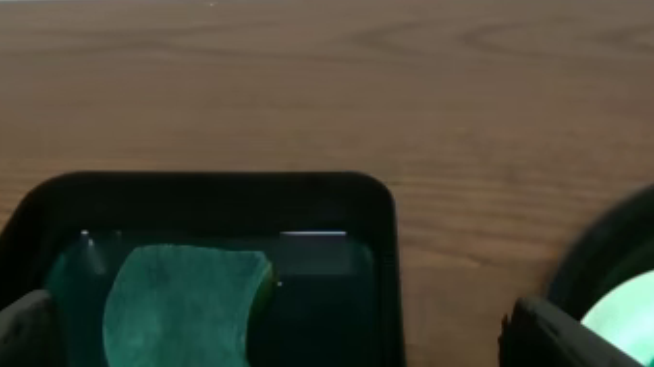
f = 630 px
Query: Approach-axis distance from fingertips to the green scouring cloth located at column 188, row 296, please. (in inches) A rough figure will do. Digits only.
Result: 5
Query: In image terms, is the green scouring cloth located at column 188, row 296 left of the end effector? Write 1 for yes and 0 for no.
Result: 1
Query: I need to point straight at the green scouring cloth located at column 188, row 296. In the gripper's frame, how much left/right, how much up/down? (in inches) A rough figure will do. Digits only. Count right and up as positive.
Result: -2, -5
